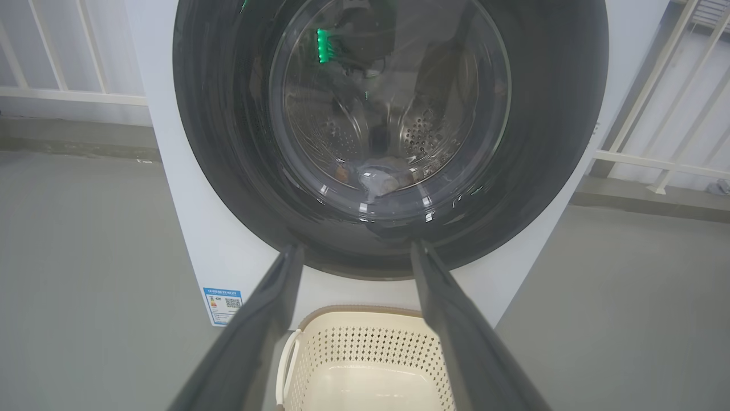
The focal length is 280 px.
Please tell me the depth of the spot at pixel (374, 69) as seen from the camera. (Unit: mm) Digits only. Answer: 350
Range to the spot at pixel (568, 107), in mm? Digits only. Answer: 315
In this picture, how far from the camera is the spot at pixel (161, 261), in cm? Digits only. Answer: 71
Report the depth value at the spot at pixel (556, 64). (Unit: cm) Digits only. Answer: 30
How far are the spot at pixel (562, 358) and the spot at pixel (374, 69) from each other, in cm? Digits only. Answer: 73
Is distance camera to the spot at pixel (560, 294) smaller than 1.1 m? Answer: yes
